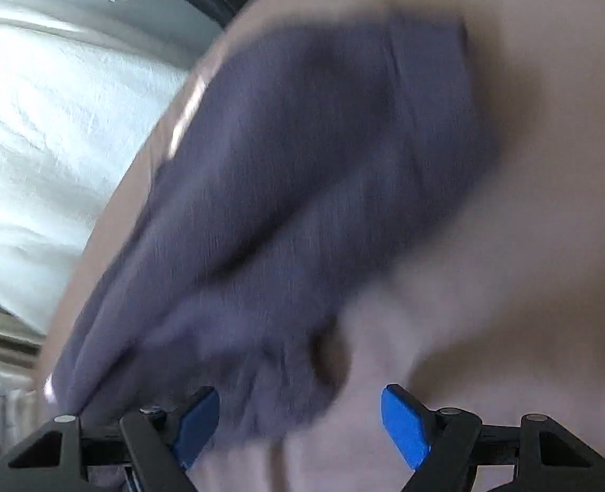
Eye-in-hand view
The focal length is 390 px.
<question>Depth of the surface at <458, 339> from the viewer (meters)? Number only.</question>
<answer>0.14</answer>
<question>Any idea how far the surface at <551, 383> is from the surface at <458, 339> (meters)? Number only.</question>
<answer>0.04</answer>
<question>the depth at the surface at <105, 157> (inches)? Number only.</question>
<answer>30</answer>
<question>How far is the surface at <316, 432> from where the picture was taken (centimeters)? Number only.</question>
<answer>17</answer>
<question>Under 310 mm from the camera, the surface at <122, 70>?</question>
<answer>No</answer>
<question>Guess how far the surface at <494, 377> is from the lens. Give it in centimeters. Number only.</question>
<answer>12</answer>
